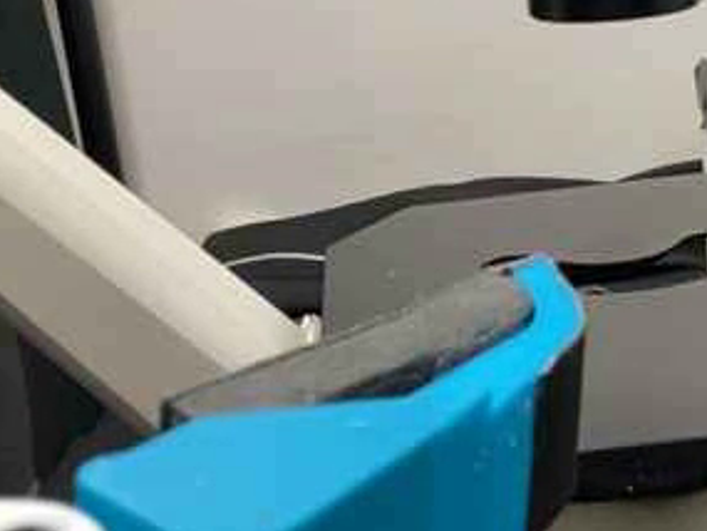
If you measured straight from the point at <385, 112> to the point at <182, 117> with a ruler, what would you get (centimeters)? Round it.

roughly 21 centimeters

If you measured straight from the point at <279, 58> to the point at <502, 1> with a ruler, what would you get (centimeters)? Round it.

roughly 23 centimeters

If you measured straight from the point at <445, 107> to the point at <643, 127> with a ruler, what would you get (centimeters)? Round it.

roughly 20 centimeters

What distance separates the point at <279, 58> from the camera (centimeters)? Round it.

roughly 112 centimeters

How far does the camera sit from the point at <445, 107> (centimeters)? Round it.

roughly 112 centimeters

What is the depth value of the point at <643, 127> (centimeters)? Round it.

roughly 111 centimeters

